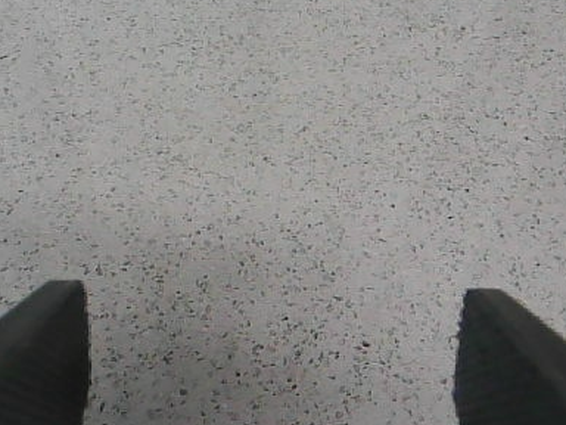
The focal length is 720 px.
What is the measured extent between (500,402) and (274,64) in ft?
1.10

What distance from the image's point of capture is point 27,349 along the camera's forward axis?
3.61 inches

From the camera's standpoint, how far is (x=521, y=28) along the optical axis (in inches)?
17.37

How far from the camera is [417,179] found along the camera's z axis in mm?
373

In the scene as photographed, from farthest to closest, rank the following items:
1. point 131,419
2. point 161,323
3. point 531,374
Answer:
point 161,323 → point 131,419 → point 531,374

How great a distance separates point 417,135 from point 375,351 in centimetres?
12.8

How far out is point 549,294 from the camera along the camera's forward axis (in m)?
0.34

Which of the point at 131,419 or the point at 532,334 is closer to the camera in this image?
the point at 532,334

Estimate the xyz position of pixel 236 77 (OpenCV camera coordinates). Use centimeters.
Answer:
(-2.6, -7.6, 40.4)

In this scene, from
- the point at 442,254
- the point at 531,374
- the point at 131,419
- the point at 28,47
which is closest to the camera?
the point at 531,374

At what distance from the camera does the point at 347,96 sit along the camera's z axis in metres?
0.40

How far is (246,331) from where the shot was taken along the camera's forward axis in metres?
0.32

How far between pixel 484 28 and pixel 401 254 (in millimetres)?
174

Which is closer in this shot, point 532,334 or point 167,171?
point 532,334

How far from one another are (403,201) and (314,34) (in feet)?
0.41

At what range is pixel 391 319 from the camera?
1.079ft

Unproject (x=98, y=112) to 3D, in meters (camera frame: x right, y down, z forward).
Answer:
(-0.099, -0.053, 0.384)

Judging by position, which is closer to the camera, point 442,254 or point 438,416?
point 438,416

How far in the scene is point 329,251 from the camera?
34.6 cm

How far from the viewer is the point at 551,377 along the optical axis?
89 mm

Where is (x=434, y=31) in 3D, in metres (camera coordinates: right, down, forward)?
(0.092, -0.109, 0.435)

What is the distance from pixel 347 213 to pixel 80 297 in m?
0.26

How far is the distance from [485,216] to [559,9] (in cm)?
17.3
